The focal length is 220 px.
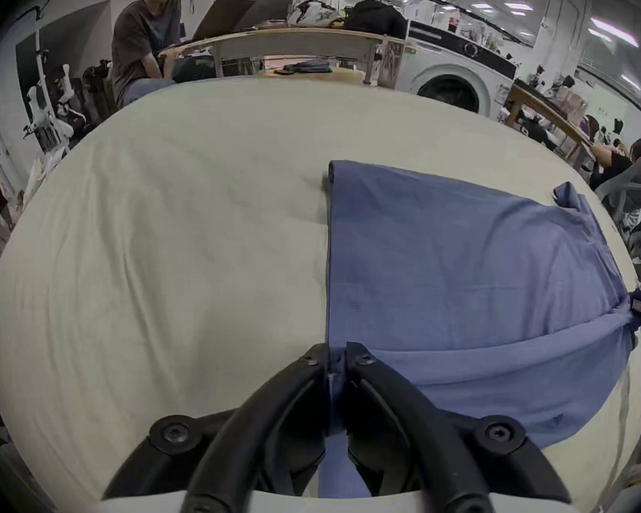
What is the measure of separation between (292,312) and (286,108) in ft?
1.263

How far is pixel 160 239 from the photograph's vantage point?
6.81 inches

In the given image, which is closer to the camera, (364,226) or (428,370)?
(428,370)

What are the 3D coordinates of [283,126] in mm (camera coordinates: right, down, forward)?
(-61, -205, 306)

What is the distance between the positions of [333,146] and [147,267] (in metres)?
0.261

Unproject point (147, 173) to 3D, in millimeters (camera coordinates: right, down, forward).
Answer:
(-240, -111, 229)

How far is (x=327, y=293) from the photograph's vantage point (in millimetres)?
157

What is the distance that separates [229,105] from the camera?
37.4 centimetres

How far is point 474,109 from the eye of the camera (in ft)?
2.450

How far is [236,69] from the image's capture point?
93.4cm

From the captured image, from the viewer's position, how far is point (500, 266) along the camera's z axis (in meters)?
0.176

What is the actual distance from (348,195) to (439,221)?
9.5 centimetres

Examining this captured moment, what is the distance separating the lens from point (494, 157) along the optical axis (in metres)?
0.331

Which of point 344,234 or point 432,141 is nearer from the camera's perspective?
point 344,234

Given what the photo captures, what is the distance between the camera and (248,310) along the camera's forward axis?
147 mm

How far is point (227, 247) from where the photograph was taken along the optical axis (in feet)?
0.571

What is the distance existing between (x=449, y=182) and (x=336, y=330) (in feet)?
0.678

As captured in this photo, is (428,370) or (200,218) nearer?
(428,370)

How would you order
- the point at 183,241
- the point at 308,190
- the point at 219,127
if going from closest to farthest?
the point at 183,241 < the point at 308,190 < the point at 219,127

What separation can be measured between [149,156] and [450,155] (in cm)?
48.9

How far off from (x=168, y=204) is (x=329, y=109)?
13.24 inches

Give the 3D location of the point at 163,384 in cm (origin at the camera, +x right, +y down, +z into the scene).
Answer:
(-11.0, 9.0, 11.2)

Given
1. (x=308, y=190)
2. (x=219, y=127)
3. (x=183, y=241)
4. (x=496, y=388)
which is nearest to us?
(x=496, y=388)
